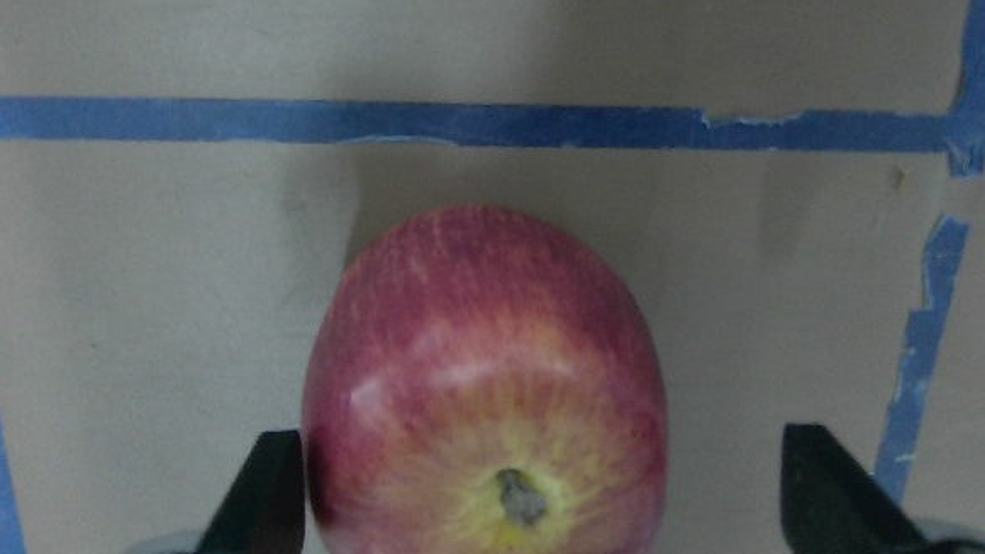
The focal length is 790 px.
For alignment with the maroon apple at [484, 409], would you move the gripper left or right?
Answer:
left
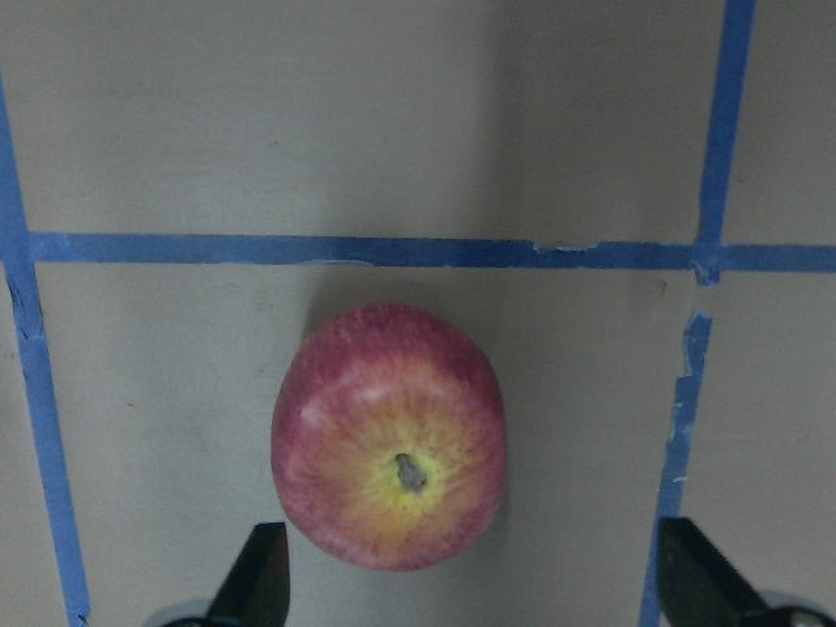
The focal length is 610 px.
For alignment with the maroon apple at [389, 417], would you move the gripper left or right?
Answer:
left
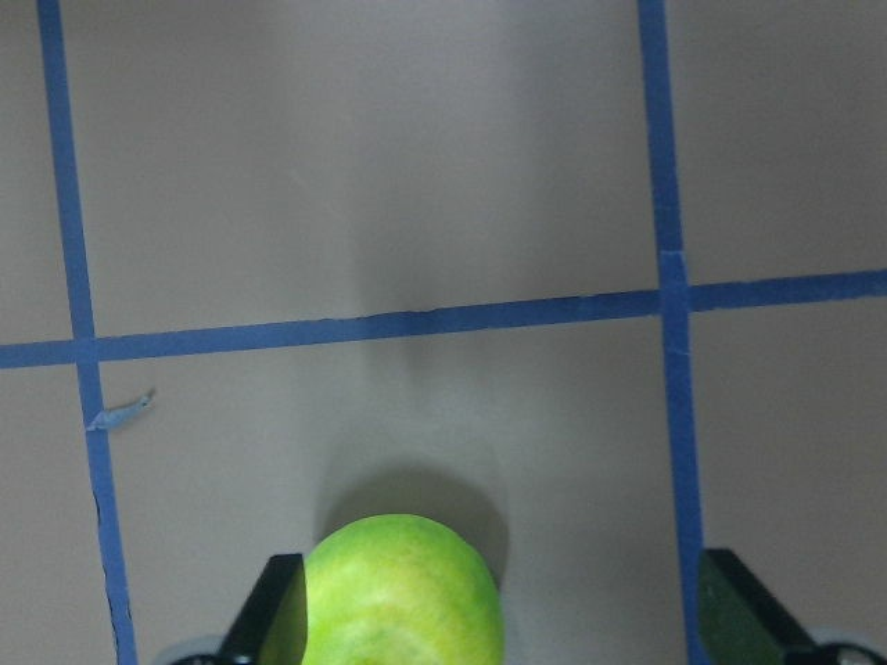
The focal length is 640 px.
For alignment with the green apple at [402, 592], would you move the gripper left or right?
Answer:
left
